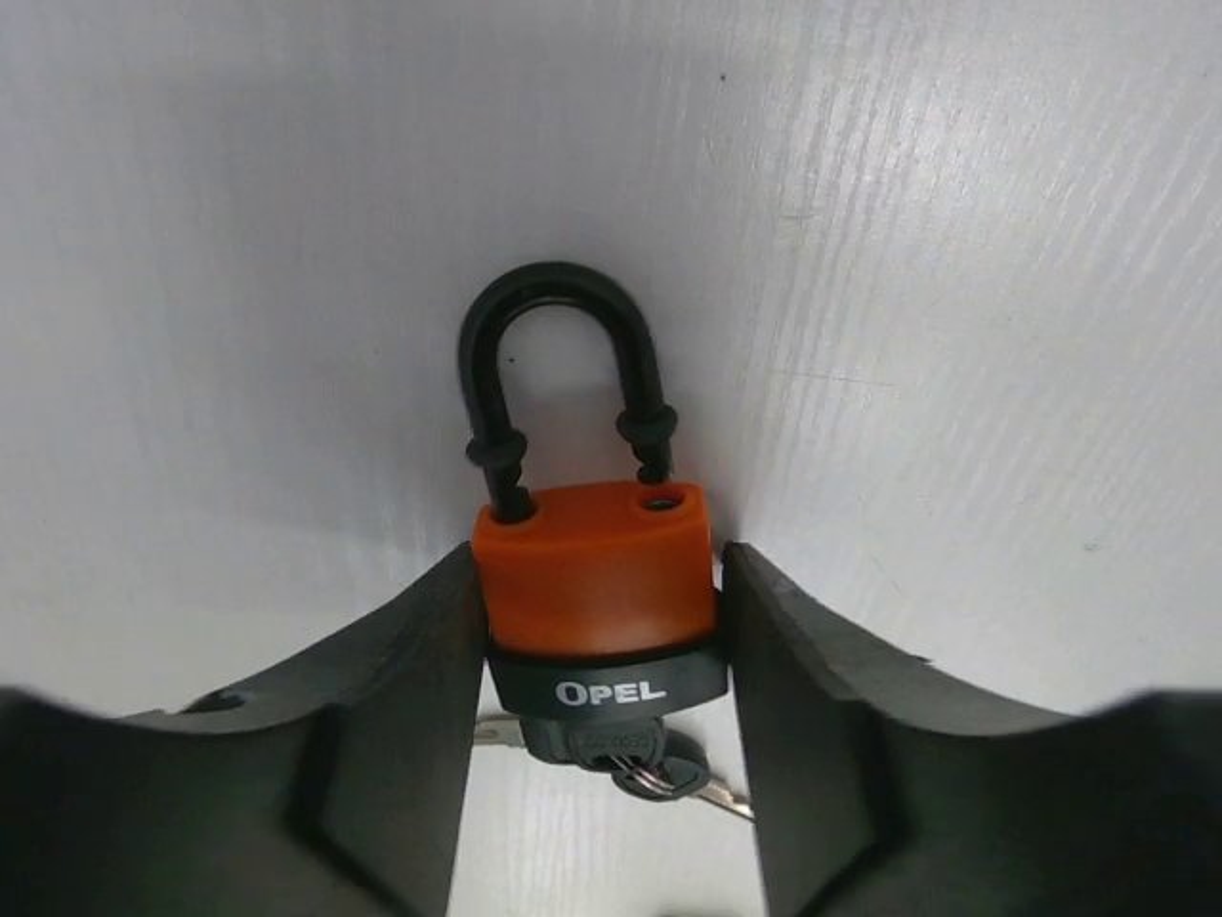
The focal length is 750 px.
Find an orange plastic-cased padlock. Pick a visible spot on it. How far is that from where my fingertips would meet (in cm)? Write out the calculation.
Where the fingertips would meet: at (606, 556), depth ≈ 14.9 cm
Orange plastic-cased padlock: at (596, 572), depth ≈ 12.7 cm
Ahead = object depth - fingertip depth = 12.7 - 14.9 = -2.2 cm
Right of the fingertips ≈ -0.1 cm
Down from the fingertips ≈ 0.0 cm
Total distance = √(ahead² + right² + down²) = √((-2.2)² + (-0.1)² + 0.0²) = 2.2 cm
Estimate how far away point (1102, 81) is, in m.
0.102
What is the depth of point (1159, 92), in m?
0.103
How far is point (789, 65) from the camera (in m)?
0.100
